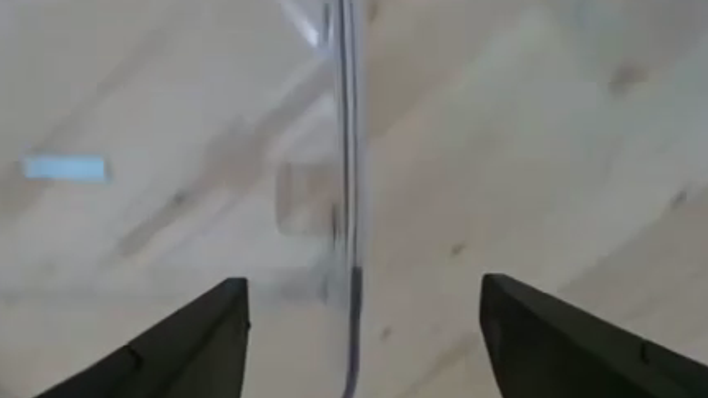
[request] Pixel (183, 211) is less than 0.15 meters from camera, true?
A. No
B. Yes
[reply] A
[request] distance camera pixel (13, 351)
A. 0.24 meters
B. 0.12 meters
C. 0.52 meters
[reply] A
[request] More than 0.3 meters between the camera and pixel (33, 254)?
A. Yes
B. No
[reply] B
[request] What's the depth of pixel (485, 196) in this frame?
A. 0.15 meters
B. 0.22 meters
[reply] B
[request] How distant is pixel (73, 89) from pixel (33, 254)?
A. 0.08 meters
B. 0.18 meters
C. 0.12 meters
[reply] A
